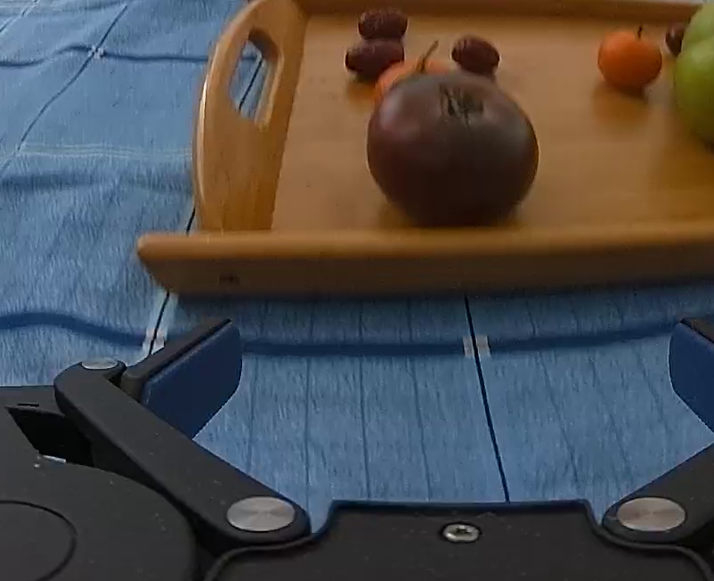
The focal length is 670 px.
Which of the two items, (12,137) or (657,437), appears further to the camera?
(12,137)

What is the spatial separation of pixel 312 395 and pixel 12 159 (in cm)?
20.2

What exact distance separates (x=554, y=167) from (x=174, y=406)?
0.217 metres

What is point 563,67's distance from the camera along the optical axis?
344mm

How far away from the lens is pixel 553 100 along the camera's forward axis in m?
0.319

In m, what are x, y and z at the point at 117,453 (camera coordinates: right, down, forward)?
(-0.031, 0.022, 0.080)

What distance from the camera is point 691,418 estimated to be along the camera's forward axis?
189 millimetres

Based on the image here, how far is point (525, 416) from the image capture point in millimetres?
196

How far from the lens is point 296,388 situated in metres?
0.207

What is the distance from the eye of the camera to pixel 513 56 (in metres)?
0.355

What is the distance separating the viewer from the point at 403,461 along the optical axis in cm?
18.7

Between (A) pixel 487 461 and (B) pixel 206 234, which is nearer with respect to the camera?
(A) pixel 487 461

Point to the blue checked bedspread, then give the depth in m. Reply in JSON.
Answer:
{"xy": [19, 99], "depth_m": 0.335}

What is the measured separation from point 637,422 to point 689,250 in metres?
0.071

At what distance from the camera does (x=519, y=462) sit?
7.22 inches

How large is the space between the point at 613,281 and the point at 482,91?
0.085 meters

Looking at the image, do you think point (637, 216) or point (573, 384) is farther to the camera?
point (637, 216)

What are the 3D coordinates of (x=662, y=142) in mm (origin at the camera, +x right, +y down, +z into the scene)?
(147, -69, 291)
